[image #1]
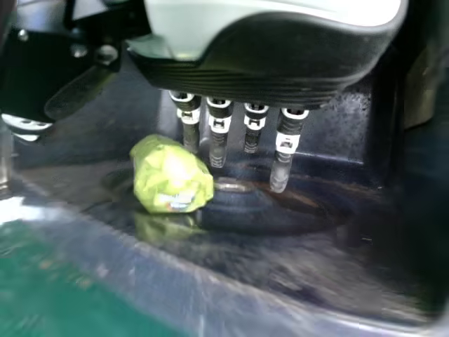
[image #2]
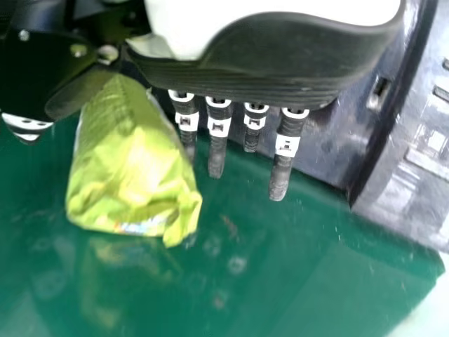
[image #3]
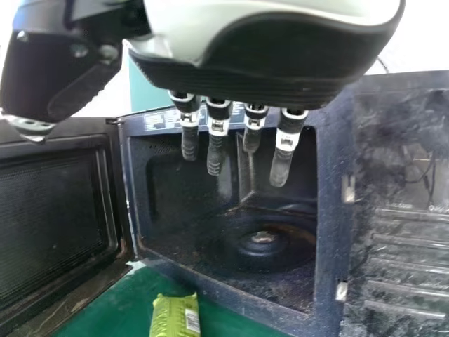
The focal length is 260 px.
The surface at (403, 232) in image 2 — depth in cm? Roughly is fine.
18 cm
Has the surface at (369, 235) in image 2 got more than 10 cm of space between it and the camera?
yes
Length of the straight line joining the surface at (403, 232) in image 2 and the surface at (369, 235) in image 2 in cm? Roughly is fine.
3 cm
